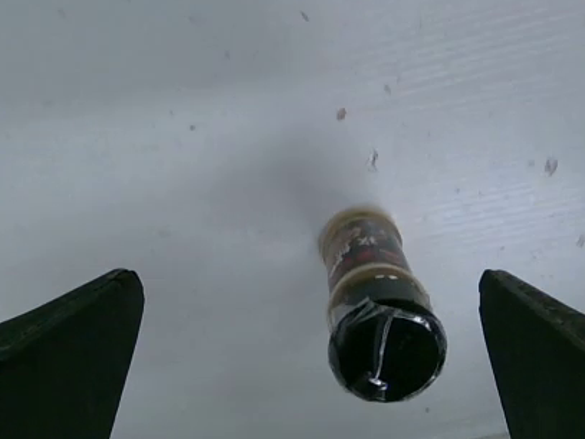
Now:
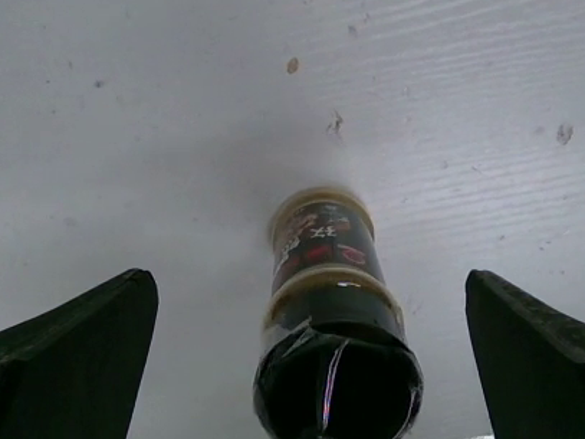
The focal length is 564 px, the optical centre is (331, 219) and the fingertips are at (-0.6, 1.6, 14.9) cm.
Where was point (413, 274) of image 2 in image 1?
[433, 275]
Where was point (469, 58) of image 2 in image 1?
[476, 109]
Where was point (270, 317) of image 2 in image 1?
[336, 299]
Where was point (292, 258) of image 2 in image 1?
[346, 259]
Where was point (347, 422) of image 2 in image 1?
[393, 369]
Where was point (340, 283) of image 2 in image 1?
[384, 275]
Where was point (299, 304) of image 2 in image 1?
[356, 290]
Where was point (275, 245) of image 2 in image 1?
[326, 251]
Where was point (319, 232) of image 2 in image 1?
[364, 241]
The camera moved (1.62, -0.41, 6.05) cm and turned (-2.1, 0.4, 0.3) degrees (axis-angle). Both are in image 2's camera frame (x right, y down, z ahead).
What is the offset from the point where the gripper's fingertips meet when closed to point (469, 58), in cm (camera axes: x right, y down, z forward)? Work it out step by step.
Same point in image 1: (476, 109)
Lens distortion: small
Corrected for the turn = (476, 109) rotated by (2.1, -0.4, -0.3) degrees = (472, 87)
Disparity in y = 87 - 58 = 29 px
Pixels from centre = 87 - 219 = -132 px
Depth = (focal length · move down - pixels from centre · move ahead) / disparity = (564 · (-0.41) - (-132) · 6.05) / 29 = (-231.24 - (-798.6)) / 29 = 567.36 / 29 = 19.6 cm
Right of the camera = (x - centre x) · depth / focal length = (469 - 331) · 19.6 / 564 = 4.8 cm
Down from the camera = (y - centre y) · depth / focal length = (58 - 219) · 19.6 / 564 = -5.6 cm
Offset = (right, down, depth) - fingertips = (4.8, -5.6, 19.6) - (-0.6, 1.6, 14.9) = (5.4, -7.2, 4.7) cm
If I closed now, would that point be between the fingertips? no
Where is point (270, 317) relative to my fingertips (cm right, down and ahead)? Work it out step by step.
Same point in image 1: (336, 299)
Lens distortion: small
Corrected for the turn = (336, 299) rotated by (2.1, -0.4, -0.3) degrees = (332, 278)
Disparity in x = 332 - 270 = 62 px
Pixels from centre = 332 - 331 = 1 px
Depth = (focal length · move right - pixels from centre · move ahead) / disparity = (564 · 1.62 - 1 · 6.05) / 62 = (913.68 - 6.05) / 62 = 907.63 / 62 = 14.6 cm
Right of the camera = (x - centre x) · depth / focal length = (270 - 331) · 14.6 / 564 = -1.6 cm
Down from the camera = (y - centre y) · depth / focal length = (317 - 219) · 14.6 / 564 = 2.5 cm
Offset = (right, down, depth) - fingertips = (-1.6, 2.5, 14.6) - (-0.6, 1.6, 14.9) = (-1.0, 0.9, -0.3) cm
If I closed now, would that point be between the fingertips? yes
